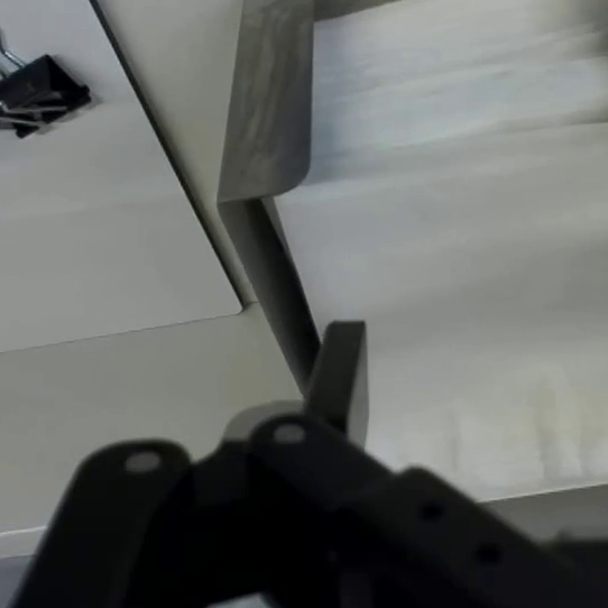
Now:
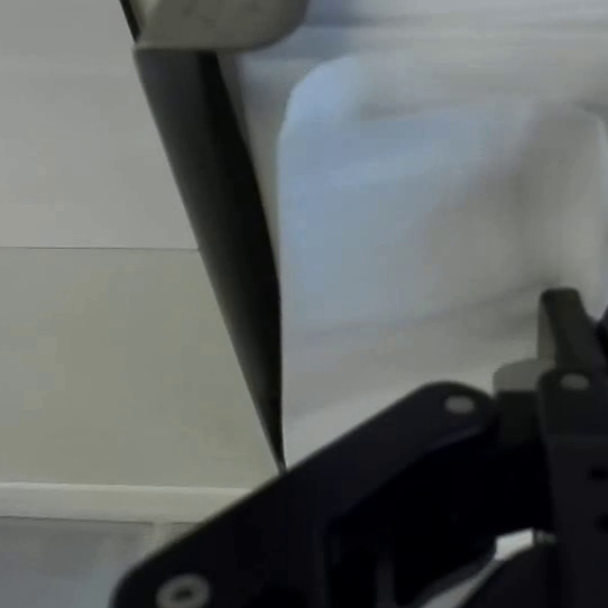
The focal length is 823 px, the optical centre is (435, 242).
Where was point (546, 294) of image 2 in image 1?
moved
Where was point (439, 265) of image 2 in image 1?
[419, 295]
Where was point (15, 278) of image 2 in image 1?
[104, 361]
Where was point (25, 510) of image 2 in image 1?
hidden
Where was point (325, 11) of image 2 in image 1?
[321, 152]
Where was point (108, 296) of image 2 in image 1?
[179, 362]
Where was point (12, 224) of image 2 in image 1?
[96, 320]
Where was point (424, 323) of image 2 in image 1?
[417, 335]
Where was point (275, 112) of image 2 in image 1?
[300, 223]
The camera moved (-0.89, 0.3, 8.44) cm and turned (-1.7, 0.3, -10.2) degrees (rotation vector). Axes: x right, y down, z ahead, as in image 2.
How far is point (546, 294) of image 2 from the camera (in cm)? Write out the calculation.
Same point in image 1: it moved, so can't triangulate
Depth by eye ≈ 16.2 cm
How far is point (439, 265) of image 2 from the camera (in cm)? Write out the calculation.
Same point in image 1: (419, 295)
Lens distortion: small
Corrected for the turn = (419, 295) rotated by (1.7, -0.3, 10.2) degrees = (408, 267)
Parallax in x = 408 - 439 = -31 px
Pixels from centre = 408 - 435 = -27 px
Depth = (focal length × move right - pixels from centre × move ahead) / parallax = (823 × (-0.89) - (-27) × 8.44) / (-31) = (-732.47 - (-227.88)) / (-31) = -504.59 / (-31) = 16.3 cm
